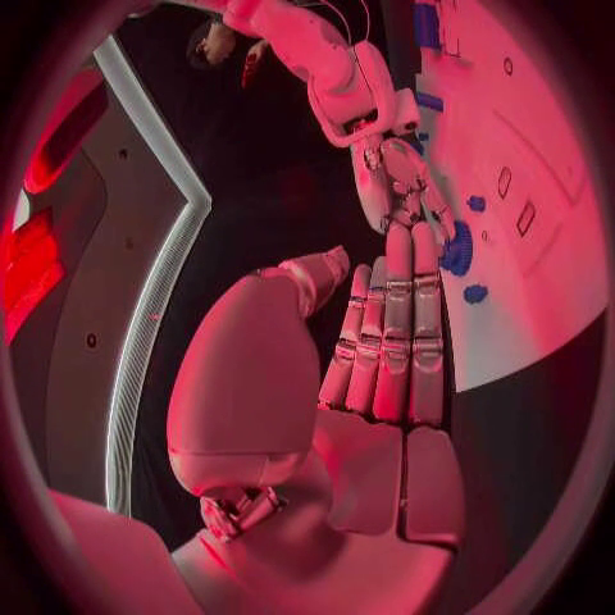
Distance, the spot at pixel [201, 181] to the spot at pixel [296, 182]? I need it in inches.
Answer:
48.6 in or so.
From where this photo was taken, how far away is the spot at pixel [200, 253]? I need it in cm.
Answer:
120.9 cm or so.
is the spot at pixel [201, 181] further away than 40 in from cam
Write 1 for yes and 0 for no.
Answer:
1
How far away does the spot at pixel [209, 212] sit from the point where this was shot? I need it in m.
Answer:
It's 1.466 m away.
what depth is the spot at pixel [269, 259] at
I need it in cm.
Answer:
Approximately 92.8 cm.
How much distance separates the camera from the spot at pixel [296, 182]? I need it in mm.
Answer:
About 1089 mm from the camera.
